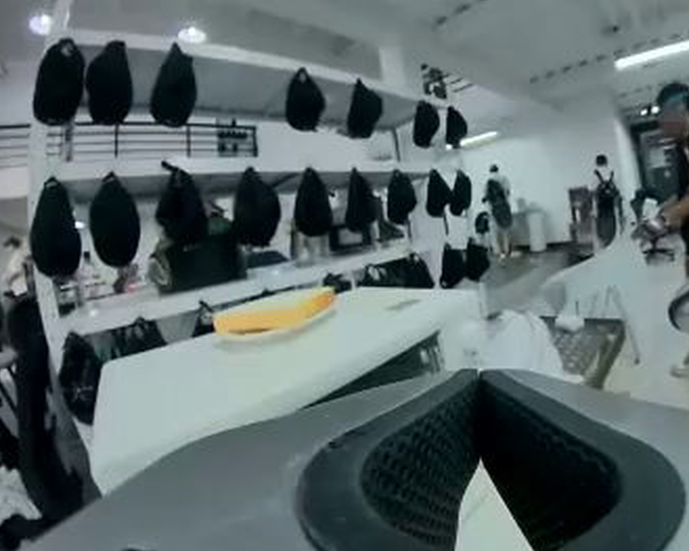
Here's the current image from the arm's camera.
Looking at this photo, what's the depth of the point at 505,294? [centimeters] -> Approx. 312.1 cm.
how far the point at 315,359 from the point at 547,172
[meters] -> Approx. 5.151 m.
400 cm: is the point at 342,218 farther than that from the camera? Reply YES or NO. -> NO.
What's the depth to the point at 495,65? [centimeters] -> Approx. 275.5 cm.
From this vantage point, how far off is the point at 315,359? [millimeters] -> Approx. 314 mm.
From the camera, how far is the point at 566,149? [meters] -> Approx. 3.707 m.
